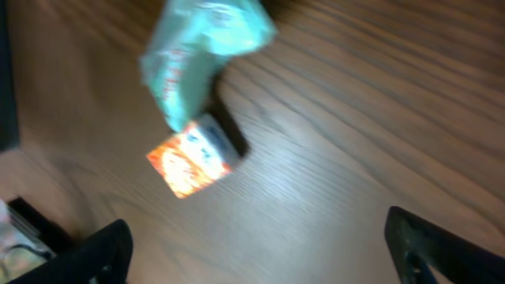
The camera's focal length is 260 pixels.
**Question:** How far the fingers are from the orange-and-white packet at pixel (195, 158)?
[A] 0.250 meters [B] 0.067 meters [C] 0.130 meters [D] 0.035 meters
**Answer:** C

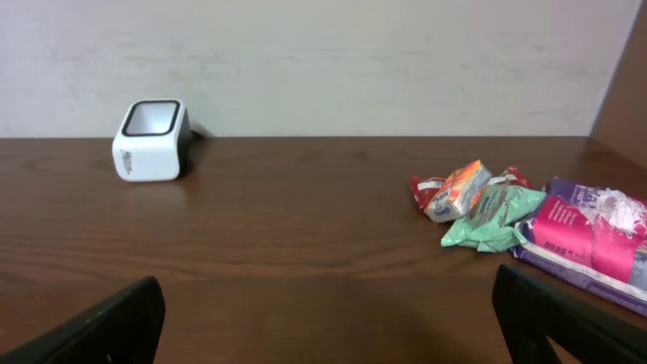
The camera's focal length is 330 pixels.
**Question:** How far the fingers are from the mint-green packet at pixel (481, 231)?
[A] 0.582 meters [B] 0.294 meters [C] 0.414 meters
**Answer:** B

